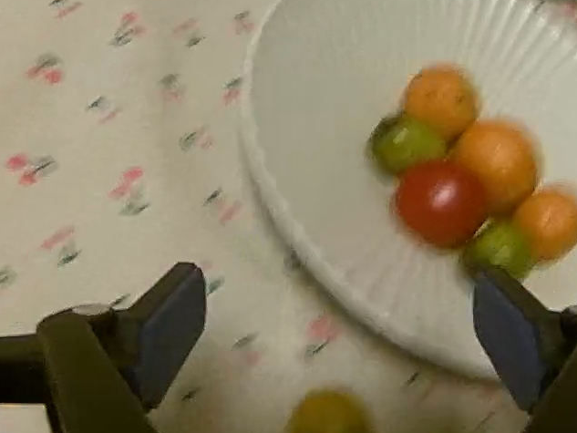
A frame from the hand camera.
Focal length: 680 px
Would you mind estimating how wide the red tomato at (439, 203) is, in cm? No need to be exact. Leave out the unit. 4
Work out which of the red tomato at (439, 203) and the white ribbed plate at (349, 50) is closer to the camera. red tomato
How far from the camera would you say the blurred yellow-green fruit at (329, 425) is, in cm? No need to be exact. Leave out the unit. 21
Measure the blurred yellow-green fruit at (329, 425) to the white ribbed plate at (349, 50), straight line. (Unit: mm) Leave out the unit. 164
